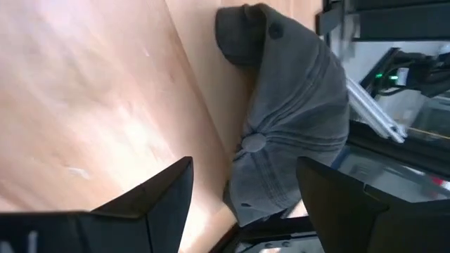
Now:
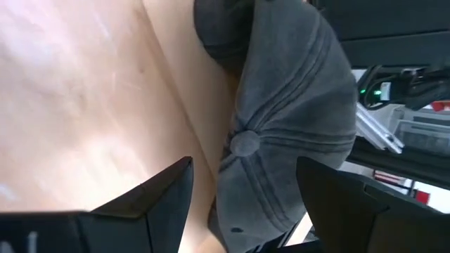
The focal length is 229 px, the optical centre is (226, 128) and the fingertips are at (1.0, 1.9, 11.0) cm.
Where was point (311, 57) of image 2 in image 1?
[308, 81]
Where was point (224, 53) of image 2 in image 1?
[241, 62]
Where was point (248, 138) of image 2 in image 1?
[256, 139]
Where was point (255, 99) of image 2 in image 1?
[263, 111]
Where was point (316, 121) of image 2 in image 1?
[312, 127]
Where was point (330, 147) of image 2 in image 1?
[324, 147]
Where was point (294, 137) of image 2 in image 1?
[295, 138]
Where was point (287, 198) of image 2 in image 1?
[287, 183]
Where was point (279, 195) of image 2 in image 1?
[281, 181]
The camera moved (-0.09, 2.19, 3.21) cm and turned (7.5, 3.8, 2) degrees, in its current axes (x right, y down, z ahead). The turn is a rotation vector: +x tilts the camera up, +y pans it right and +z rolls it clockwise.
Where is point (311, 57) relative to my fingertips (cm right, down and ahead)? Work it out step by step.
In image 1: (308, 81)
Lens distortion: small
With the camera's turn undone = (308, 81) rotated by (-7.5, -3.8, -2) degrees = (289, 110)
Disparity in y = 110 − 57 = 53 px
Pixels from centre = 110 − 128 = -18 px
Depth = (focal length × move down − pixels from centre × move ahead) / disparity = (229 × 2.19 − (-18) × 3.21) / 53 = (501.51 − (-57.78)) / 53 = 559.29 / 53 = 10.6 cm
Right of the camera = (x − centre x) × depth / focal length = (311 − 226) × 10.6 / 229 = 3.9 cm
Down from the camera = (y − centre y) × depth / focal length = (57 − 128) × 10.6 / 229 = -3.3 cm
Offset = (right, down, depth) − fingertips = (3.9, -3.3, 10.6) − (1.0, 1.9, 11.0) = (2.9, -5.2, -0.4) cm
Between the fingers? no
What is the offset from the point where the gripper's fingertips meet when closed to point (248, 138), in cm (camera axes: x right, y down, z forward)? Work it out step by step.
In image 1: (256, 139)
Lens distortion: small
With the camera's turn undone = (256, 139) rotated by (-7.5, -3.8, -2) degrees = (242, 168)
Disparity in y = 168 − 138 = 30 px
Pixels from centre = 168 − 128 = 40 px
Depth = (focal length × move down − pixels from centre × move ahead) / disparity = (229 × 2.19 − 40 × 3.21) / 30 = (501.51 − 128.4) / 30 = 373.11 / 30 = 12.4 cm
Right of the camera = (x − centre x) × depth / focal length = (248 − 226) × 12.4 / 229 = 1.2 cm
Down from the camera = (y − centre y) × depth / focal length = (138 − 128) × 12.4 / 229 = 0.5 cm
Offset = (right, down, depth) − fingertips = (1.2, 0.5, 12.4) − (1.0, 1.9, 11.0) = (0.2, -1.4, 1.4) cm
Between the fingers? no
